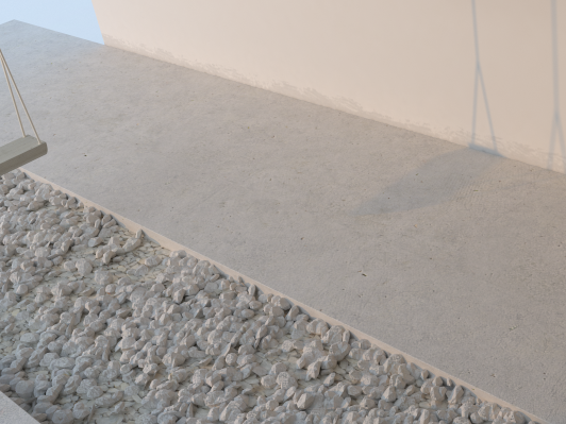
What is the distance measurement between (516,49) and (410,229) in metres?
0.73

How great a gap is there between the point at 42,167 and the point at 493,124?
194cm

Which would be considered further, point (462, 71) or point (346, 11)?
point (346, 11)

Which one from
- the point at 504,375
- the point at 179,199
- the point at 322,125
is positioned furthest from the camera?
the point at 322,125

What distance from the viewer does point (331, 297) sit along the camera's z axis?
2.93 meters

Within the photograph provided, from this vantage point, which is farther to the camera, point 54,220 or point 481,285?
point 54,220

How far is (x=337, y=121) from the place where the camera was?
4.03 m

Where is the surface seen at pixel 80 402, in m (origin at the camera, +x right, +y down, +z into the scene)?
(-0.59, 0.56, 2.80)

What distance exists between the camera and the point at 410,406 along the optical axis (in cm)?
248

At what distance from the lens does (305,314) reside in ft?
9.65

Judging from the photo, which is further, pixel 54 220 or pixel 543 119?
pixel 54 220

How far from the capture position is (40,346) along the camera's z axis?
304 centimetres

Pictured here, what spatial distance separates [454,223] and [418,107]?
2.39 ft

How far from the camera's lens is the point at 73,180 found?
3.99 m

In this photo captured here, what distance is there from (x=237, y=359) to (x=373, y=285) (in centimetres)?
49

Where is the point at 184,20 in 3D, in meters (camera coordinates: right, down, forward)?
(-0.48, -0.94, 4.71)

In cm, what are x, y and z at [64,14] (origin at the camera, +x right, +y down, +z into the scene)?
(-192, -174, 859)

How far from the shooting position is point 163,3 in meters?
4.78

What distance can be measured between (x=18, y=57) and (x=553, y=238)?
11.7ft

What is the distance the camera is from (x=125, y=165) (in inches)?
159

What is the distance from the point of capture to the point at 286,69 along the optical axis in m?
4.27

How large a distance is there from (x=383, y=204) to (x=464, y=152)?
1.49ft

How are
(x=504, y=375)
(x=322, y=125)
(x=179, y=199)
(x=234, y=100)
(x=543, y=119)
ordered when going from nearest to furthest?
(x=504, y=375) → (x=543, y=119) → (x=179, y=199) → (x=322, y=125) → (x=234, y=100)
